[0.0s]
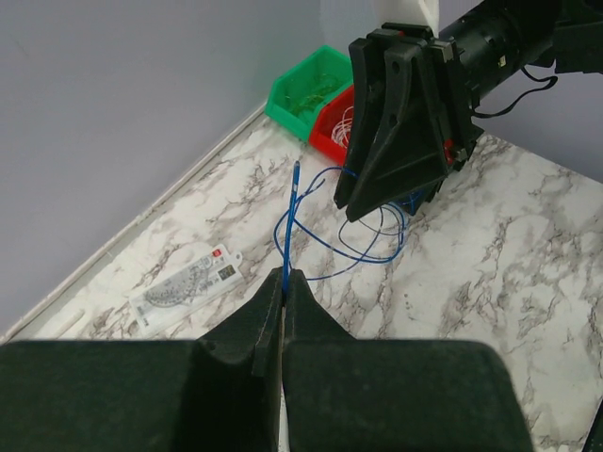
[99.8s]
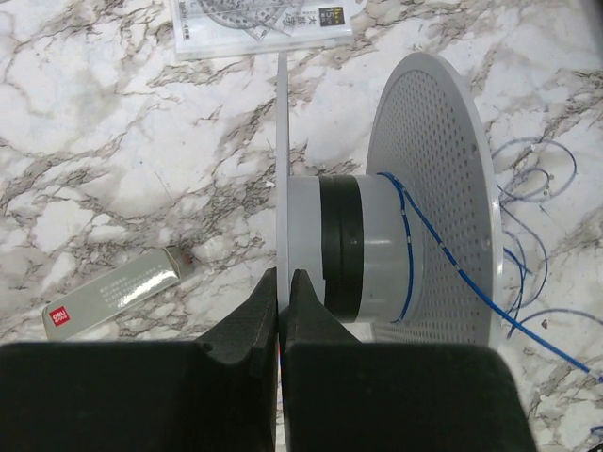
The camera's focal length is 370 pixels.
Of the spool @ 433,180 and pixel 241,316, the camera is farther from the spool @ 433,180.
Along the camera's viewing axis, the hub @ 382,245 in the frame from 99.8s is 16.7 centimeters out.
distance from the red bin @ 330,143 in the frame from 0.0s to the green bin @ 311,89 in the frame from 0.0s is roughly 18.4 centimeters
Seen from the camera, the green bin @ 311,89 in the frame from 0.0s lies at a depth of 77.9 centimeters.
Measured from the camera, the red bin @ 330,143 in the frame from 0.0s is 66.5 centimeters away.
